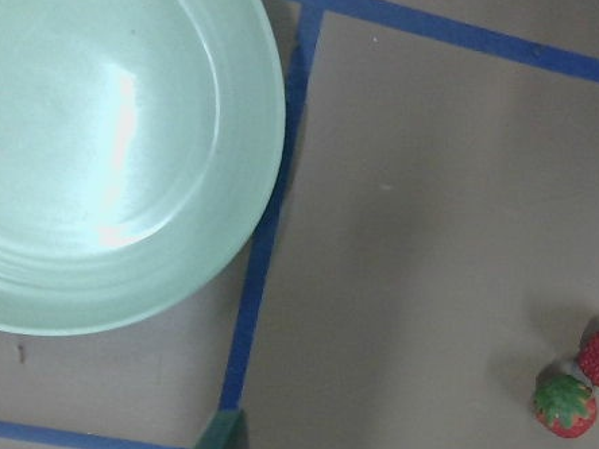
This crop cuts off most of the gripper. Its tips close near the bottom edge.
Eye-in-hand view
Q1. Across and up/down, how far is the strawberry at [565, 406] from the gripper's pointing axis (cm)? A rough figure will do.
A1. right: 7, down: 6

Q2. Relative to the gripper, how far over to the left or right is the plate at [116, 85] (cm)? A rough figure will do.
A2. left: 13

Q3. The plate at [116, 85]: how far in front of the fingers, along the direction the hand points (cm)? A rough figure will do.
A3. 12

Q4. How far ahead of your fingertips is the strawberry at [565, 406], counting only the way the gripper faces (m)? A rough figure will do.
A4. 0.14

